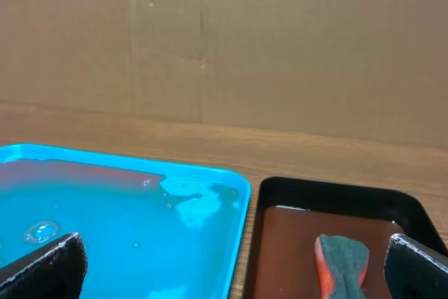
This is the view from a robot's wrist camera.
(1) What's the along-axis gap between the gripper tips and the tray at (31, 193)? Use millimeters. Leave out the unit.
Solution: 273
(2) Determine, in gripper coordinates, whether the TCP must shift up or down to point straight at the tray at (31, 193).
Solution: down
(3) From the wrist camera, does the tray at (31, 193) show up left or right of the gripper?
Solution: left
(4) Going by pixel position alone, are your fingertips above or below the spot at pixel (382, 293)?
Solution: above
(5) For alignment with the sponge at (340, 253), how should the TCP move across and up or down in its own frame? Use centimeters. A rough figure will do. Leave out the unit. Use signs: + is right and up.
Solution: [11, -17]
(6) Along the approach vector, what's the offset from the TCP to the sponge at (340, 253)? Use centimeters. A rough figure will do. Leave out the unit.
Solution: 17
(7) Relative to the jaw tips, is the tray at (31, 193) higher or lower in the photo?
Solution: higher
